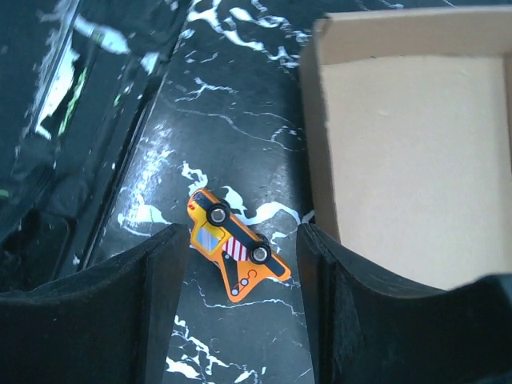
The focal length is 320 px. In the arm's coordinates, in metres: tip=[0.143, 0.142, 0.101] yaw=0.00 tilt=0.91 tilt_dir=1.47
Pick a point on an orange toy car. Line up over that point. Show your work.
Orange toy car: pixel (237, 245)
Spot straight below the gripper: (229, 222)
Gap right in the image: about 0.005 m
Gap up in the image: about -0.016 m
Image right, in the arm's axes = (cos(yaw), sin(yaw)) = (cos(0.00), sin(0.00)) = (1.000, 0.000)
Image up, in the arm's axes = (-sin(yaw), cos(yaw)) = (0.000, 1.000)
Move = gap right * image right + gap up * image up = 0.005 * (1.000, 0.000) + (-0.016) * (0.000, 1.000) = (0.005, -0.016) m
Goal = tip + move = (0.143, 0.142) + (0.005, -0.016) = (0.148, 0.126) m
Distance to move = sqrt(0.005^2 + (-0.016)^2) = 0.017 m
Lined up already (within 0.02 m)? 0.017 < 0.02, so yes
